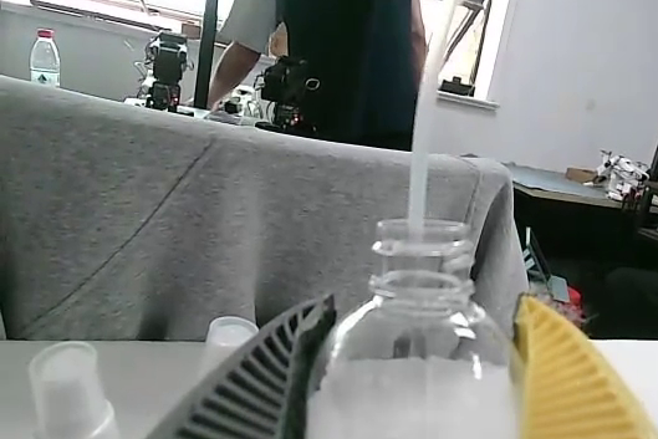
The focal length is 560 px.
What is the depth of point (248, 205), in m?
0.448
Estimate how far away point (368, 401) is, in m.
0.096
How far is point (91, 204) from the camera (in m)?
0.406
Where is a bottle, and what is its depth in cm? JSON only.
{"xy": [416, 378], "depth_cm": 9.5}
